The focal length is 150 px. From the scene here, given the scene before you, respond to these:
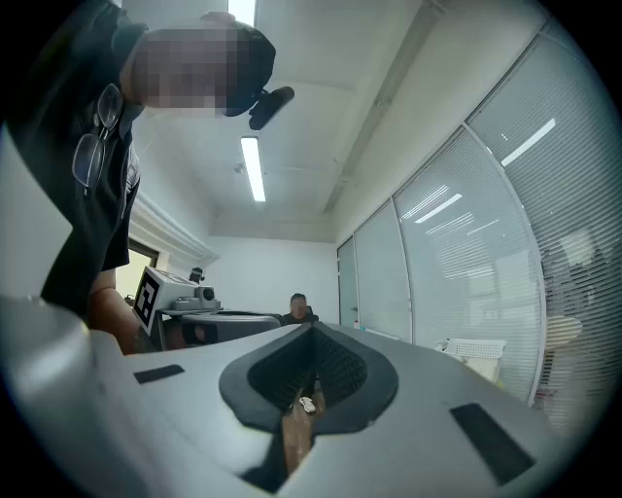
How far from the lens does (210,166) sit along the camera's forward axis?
7.146ft

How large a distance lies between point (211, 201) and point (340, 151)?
303.1 cm

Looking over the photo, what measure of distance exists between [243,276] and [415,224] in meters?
3.088

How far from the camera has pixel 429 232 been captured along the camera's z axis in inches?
43.08

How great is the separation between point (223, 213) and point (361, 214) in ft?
10.426

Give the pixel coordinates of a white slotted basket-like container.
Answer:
[475,347]

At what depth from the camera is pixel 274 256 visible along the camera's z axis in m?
3.170

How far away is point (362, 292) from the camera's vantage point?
7.063 ft

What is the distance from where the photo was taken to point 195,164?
6.769ft

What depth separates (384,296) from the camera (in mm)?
1637

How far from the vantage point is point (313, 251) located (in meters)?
3.362

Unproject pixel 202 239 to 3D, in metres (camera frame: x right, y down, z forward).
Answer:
(-2.465, -0.196, 2.862)

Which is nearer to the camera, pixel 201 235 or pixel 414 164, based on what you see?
pixel 414 164

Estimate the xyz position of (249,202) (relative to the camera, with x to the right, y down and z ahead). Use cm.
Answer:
(-149.8, -109.0, 326.5)

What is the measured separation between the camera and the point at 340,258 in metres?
3.198

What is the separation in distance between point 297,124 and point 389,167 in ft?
4.575

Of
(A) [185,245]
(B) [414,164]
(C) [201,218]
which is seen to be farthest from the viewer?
(C) [201,218]

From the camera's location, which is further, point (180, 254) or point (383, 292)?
point (180, 254)
